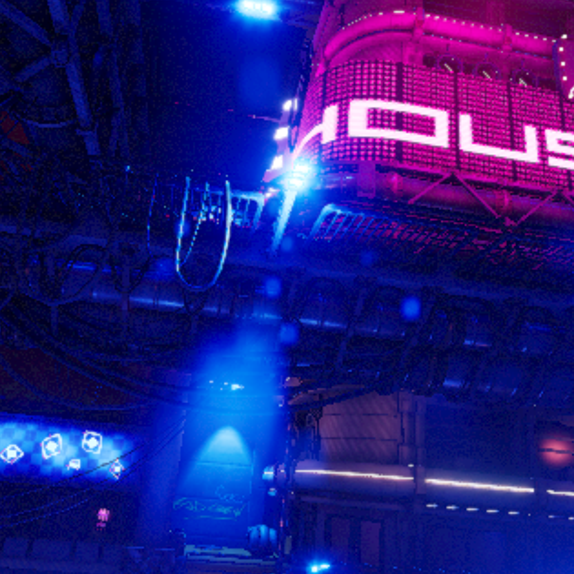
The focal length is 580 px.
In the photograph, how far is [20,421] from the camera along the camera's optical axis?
93.0ft

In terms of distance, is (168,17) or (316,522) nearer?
(168,17)

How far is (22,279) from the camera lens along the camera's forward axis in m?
8.67

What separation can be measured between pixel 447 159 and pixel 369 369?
692 inches

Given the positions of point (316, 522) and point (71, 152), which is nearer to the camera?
point (71, 152)

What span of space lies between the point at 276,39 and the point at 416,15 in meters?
18.4

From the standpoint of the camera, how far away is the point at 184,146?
68.8 ft

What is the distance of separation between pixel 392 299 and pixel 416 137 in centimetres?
1562

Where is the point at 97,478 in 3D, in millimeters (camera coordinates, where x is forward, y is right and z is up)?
(28217, -9088, -9082)

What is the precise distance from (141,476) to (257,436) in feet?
30.0

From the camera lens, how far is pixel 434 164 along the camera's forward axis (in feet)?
88.6

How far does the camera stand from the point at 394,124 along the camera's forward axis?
89.7ft

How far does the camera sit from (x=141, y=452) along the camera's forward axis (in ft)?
94.9

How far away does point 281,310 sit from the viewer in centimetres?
1254

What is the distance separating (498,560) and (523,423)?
5598mm

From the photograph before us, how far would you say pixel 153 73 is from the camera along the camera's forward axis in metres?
16.7

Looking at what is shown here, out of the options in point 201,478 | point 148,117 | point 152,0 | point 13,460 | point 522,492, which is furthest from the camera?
point 201,478

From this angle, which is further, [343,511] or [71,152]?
[343,511]

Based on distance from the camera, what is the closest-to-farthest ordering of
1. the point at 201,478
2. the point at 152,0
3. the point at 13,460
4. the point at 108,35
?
1. the point at 108,35
2. the point at 152,0
3. the point at 13,460
4. the point at 201,478

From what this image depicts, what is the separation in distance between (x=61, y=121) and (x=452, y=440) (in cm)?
2056

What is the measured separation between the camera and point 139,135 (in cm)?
1941

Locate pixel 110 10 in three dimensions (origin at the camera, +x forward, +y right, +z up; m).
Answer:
(12.43, -3.87, 6.07)

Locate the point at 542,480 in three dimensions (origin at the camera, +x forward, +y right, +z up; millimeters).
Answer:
(24084, 10301, -7752)
